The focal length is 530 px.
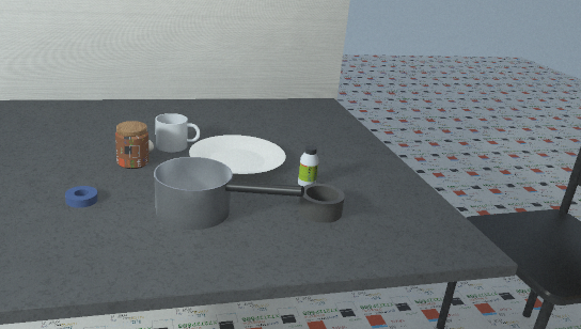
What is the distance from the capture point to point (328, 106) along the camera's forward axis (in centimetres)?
196.7

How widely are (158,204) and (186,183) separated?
0.430 feet

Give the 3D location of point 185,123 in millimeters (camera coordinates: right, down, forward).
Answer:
(-292, -114, 1463)

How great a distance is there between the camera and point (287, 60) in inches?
76.68

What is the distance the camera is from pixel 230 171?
46.23 inches

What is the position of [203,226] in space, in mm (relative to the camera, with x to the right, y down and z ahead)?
(-185, 133, 1119)

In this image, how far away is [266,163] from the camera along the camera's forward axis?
56.67 inches

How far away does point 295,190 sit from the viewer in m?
1.066

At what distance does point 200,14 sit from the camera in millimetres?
1793

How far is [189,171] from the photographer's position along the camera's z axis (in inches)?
48.55

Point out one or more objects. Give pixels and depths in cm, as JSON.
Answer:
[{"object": "mug", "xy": [173, 132], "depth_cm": 144.6}, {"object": "jar", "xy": [131, 144], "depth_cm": 131.6}, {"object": "bottle", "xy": [309, 166], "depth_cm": 132.3}]

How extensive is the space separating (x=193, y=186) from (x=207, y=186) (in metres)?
0.034

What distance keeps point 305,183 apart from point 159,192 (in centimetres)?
39.5

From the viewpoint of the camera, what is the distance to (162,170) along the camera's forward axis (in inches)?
46.53

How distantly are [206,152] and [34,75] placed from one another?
719 millimetres
